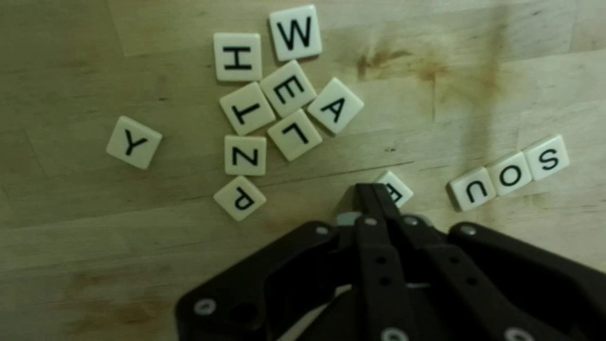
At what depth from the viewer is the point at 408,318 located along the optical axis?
0.240 ft

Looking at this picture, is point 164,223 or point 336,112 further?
point 164,223

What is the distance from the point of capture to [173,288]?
0.621ft

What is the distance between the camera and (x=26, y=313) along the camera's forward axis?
0.190 metres

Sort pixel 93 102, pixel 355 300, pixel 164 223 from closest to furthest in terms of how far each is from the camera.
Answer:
pixel 355 300, pixel 93 102, pixel 164 223

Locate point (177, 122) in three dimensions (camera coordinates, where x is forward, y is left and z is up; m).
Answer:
(0.155, 0.057, 0.022)

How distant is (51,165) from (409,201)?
17.1cm

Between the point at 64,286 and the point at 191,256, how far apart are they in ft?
0.231

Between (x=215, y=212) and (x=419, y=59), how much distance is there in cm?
11.9

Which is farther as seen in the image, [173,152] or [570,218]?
[570,218]

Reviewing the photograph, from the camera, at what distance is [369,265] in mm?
94

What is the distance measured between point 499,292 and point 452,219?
0.107 meters

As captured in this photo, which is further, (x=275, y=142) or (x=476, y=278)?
(x=275, y=142)

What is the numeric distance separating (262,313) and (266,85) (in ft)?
0.309

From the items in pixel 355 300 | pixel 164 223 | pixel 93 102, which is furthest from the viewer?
pixel 164 223

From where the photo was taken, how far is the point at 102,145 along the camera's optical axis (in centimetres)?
15.7

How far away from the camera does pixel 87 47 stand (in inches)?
5.54

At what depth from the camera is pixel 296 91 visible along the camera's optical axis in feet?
0.489

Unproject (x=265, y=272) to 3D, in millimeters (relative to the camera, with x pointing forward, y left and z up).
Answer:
(98, 11, -28)

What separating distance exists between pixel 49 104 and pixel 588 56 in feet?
0.778

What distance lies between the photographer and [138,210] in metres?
0.170

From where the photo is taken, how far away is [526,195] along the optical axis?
0.597ft

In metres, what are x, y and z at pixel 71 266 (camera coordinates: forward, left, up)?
(0.180, 0.121, -0.049)
